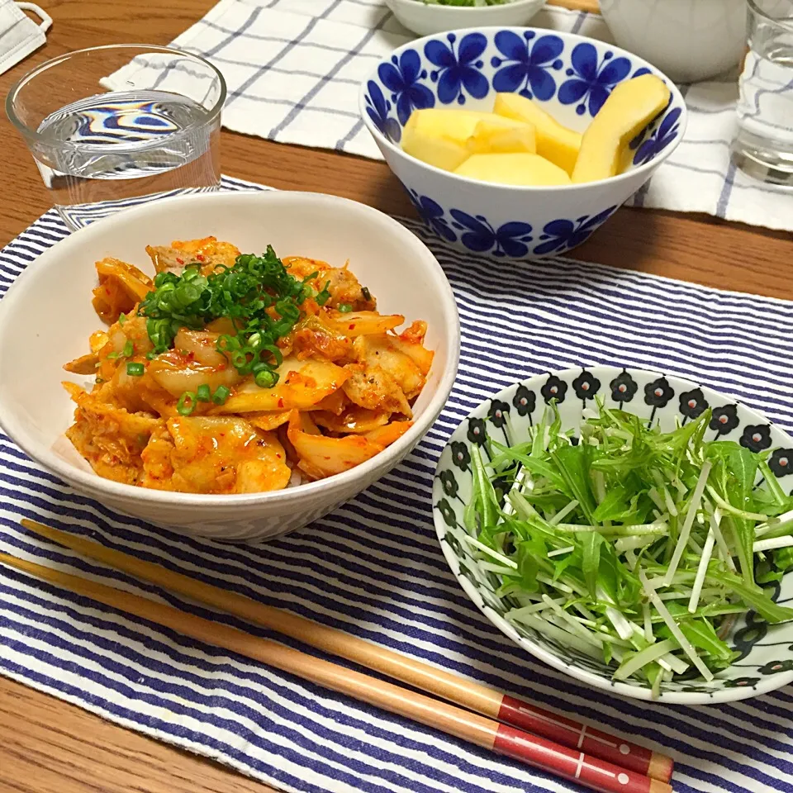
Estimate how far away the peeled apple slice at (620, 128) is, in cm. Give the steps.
Opposite edges: (656, 75), (579, 183)
Real span ~ 6.7 cm
Span in the image = sqrt((656 - 579)**2 + (183 - 75)**2) = 133 px
Focal length ~ 890 px
Depth = focal length * real span / span in the image = 890 * 6.7 / 133 = 44.8 cm
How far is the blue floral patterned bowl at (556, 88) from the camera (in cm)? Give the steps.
Opposite edges: (361, 117), (686, 117)
Real span ~ 17.5 cm
Span in the image = 686 - 361 = 325 px
Depth = focal length * real span / span in the image = 890 * 17.5 / 325 = 47.9 cm
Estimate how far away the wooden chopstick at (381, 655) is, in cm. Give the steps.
Opposite edges: (24, 524), (672, 774)
Real span ~ 22.9 cm
Span in the image = sqrt((672 - 24)**2 + (774 - 524)**2) = 695 px
Depth = focal length * real span / span in the image = 890 * 22.9 / 695 = 29.3 cm
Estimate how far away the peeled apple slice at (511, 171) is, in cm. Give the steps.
Opposite edges: (453, 171), (565, 171)
Real span ~ 5.5 cm
Span in the image = 565 - 453 = 112 px
Depth = focal length * real span / span in the image = 890 * 5.5 / 112 = 43.7 cm
